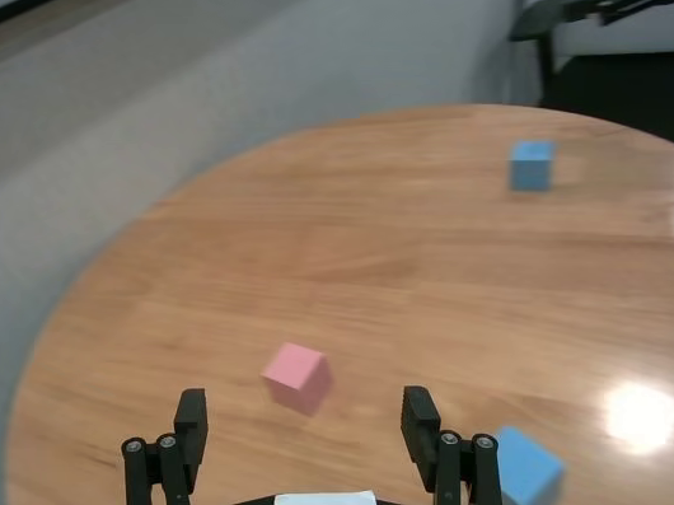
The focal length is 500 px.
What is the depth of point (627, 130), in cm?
44.9
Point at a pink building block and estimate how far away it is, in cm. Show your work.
Pixel: (296, 375)
Opposite edges: (271, 361), (326, 393)
Size in pixels = sqrt((326 - 271)^2 + (393 - 361)^2) = 64 px
Physical size ≈ 4.2 cm
Distance = focal length * physical size / size in pixels = 500 * 4.2 / 64 = 32.8 cm
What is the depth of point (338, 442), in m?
0.303
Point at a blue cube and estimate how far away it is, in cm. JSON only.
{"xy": [530, 473], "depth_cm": 22.7}
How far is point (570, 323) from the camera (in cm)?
31.7
